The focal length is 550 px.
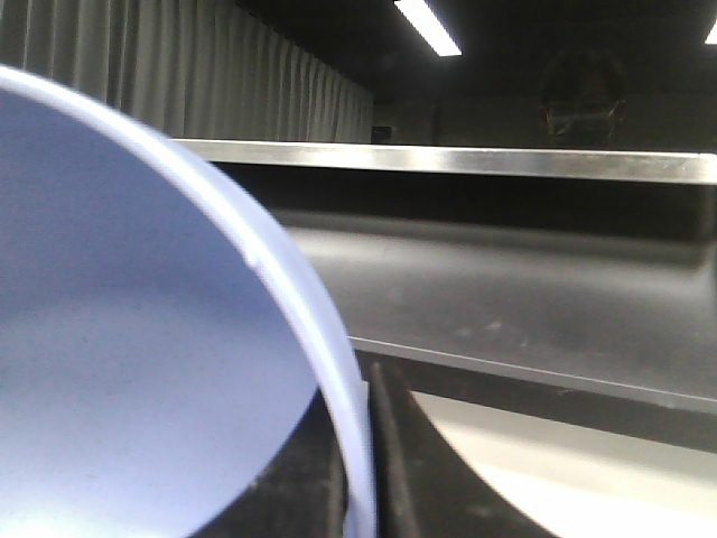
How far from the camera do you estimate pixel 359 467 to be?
8.1 centimetres

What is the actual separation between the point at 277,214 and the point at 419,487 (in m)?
0.337

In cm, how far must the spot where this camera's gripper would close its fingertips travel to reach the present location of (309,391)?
2.2

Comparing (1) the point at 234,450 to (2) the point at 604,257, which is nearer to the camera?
(1) the point at 234,450

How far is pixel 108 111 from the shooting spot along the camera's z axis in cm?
8.6

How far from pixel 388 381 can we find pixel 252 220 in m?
0.040

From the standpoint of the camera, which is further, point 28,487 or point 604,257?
point 604,257

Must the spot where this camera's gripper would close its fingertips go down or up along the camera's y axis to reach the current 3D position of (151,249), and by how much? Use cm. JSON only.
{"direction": "up", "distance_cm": 3.4}

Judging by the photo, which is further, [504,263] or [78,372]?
[504,263]

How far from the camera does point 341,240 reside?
37.5 cm

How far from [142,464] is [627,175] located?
25.3cm

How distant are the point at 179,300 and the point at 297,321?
0.066m

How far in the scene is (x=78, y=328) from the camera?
0.474 ft

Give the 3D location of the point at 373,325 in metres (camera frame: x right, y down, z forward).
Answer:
(0.007, 0.043, 0.346)

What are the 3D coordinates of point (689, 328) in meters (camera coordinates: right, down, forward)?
(0.175, 0.038, 0.296)

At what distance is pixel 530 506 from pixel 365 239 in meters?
0.203

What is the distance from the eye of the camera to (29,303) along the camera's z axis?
141 millimetres

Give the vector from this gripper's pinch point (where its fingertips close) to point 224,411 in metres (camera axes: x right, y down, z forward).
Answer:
(-0.036, 0.008, 0.025)

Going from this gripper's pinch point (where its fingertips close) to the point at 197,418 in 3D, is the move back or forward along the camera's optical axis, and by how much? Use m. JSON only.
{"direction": "forward", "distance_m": 0.027}

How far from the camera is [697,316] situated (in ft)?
0.975

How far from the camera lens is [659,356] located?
0.969 feet

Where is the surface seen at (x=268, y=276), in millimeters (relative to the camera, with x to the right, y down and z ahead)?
(-14, 3, 83)

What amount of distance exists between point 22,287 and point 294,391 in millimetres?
74

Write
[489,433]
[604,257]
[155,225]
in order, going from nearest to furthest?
1. [155,225]
2. [604,257]
3. [489,433]

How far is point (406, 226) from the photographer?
36.3 cm

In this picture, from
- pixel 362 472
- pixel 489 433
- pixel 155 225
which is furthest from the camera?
pixel 489 433

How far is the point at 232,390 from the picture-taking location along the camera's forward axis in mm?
141
